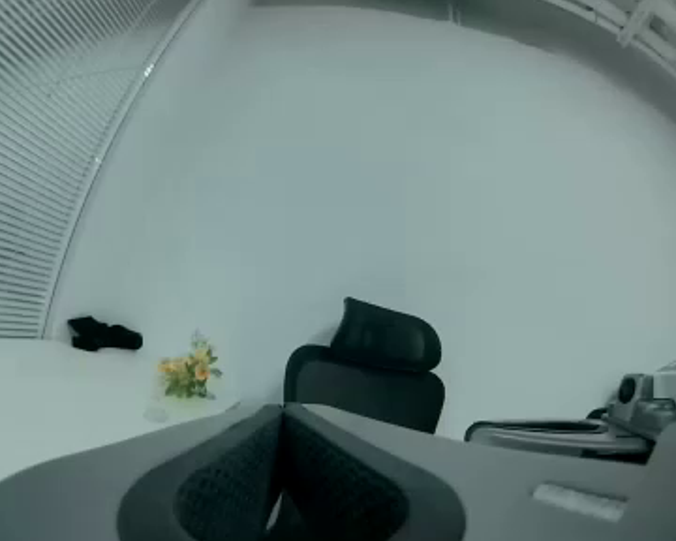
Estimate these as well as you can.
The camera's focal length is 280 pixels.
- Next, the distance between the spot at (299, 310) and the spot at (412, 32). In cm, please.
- 143.3 centimeters
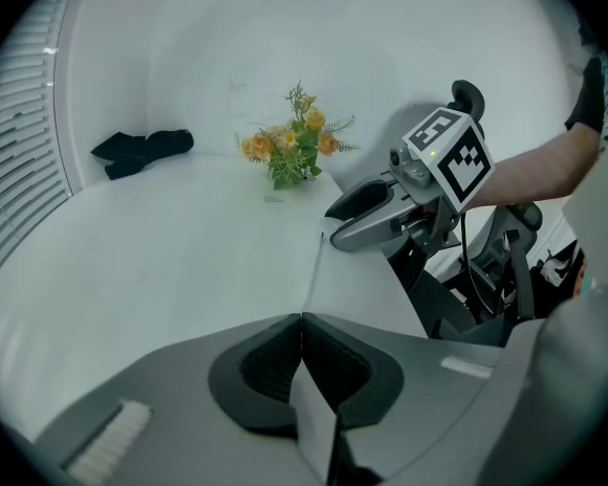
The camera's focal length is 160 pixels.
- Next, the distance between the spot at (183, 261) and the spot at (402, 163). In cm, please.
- 24.4 centimeters
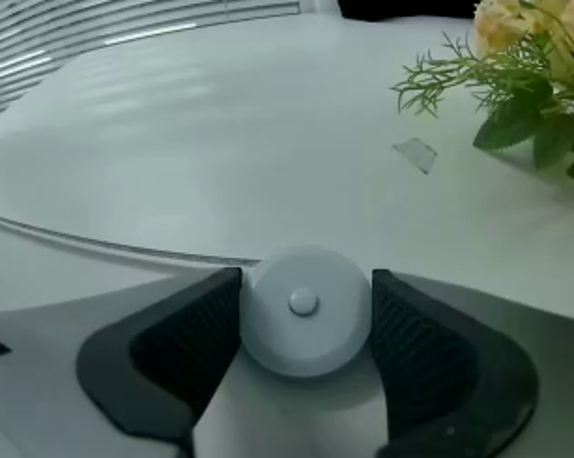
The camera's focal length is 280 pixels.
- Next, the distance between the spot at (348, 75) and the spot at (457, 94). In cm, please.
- 10.4 centimeters
